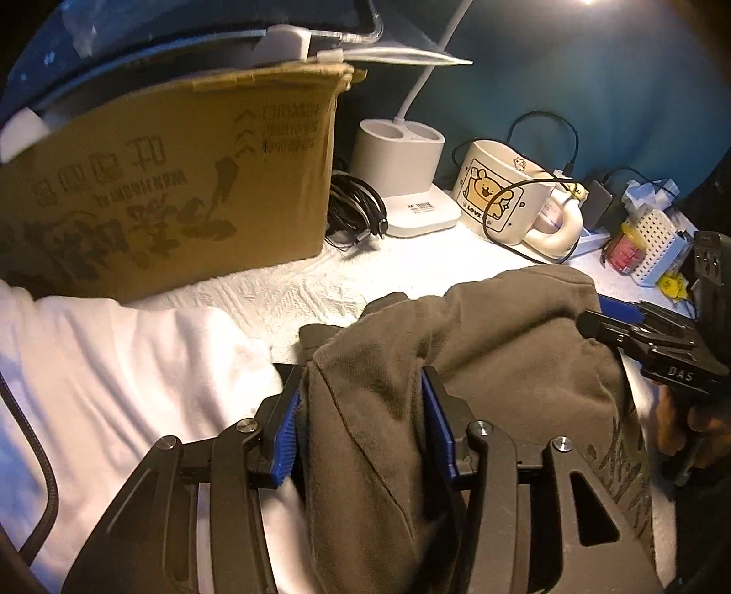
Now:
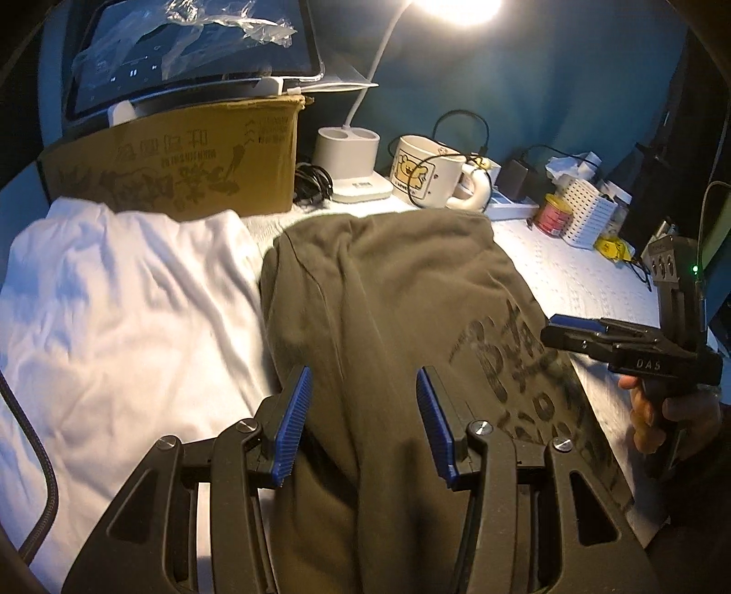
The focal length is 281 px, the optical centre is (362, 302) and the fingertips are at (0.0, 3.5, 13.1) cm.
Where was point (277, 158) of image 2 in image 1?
[298, 176]
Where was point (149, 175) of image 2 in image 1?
[85, 222]
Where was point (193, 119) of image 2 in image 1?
[137, 119]
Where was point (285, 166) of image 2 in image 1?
[314, 188]
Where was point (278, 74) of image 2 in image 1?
[300, 25]
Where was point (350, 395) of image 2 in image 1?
out of view
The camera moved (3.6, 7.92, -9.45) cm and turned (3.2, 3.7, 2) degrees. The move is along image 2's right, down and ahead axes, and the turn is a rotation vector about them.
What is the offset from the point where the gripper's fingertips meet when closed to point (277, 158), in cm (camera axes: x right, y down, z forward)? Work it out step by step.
Match in image 1: (298, 176)
Lens distortion: too large to triangulate
Depth by eye ~ 23.2 cm
Right of the camera ~ -8.1 cm
Down from the camera ~ -13.6 cm
From the fingertips = (right, down, depth) - fingertips = (-8.1, -13.6, 23.2) - (0.0, 3.5, 13.1) = (-8.1, -17.1, 10.1) cm
Is that point where the fingertips would close? no
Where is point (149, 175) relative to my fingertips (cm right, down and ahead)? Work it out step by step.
Match in image 1: (85, 222)
Lens distortion: too large to triangulate
Depth by eye ~ 17.2 cm
Right of the camera ~ -18.5 cm
Down from the camera ~ -11.0 cm
From the fingertips = (right, down, depth) - fingertips = (-18.5, -11.0, 17.2) - (0.0, 3.5, 13.1) = (-18.5, -14.5, 4.1) cm
Is that point where the fingertips would close? no
